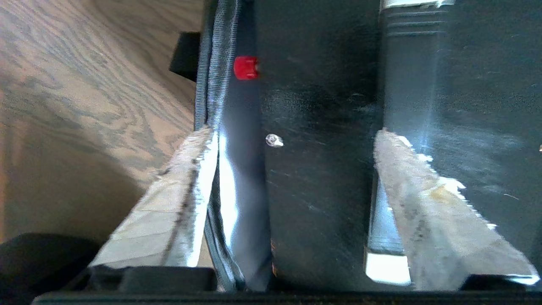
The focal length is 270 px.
Please work out how wide the red cap at x=245, y=71 is. (in millimeters) No need to be exact. Write numbers in words.

Thirteen millimetres.

